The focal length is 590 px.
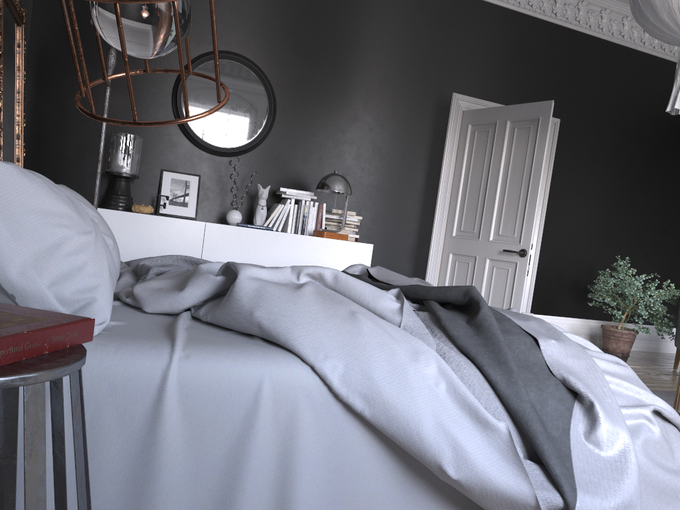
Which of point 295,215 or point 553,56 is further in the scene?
point 553,56

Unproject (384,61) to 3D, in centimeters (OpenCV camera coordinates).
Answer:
(44, -201, 577)

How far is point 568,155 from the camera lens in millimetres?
6664

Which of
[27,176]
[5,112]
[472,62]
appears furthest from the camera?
[472,62]

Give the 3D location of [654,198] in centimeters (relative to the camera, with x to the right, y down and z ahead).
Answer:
(384, -84, 718)

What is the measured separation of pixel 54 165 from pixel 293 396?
4.05m

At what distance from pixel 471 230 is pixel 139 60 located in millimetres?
3458

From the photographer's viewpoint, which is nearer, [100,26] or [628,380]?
[100,26]

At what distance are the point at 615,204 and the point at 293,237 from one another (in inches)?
166

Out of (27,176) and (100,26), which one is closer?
(100,26)

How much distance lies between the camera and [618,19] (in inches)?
261

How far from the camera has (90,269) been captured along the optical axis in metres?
1.65

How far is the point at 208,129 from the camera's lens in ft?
17.1

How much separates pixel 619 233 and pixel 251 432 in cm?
656

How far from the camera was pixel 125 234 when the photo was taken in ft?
14.7

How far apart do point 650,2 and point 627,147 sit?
4.18 m

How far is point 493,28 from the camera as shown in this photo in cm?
616

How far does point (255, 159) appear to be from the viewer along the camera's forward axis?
5422mm

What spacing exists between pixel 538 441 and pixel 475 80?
5.15 metres

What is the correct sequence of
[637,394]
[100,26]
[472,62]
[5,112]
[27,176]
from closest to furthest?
[100,26] → [27,176] → [637,394] → [5,112] → [472,62]

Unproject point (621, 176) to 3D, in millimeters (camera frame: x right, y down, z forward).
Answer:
(3327, -1063, 6966)

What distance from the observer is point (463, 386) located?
1.75 m

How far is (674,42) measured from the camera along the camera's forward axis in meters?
3.31
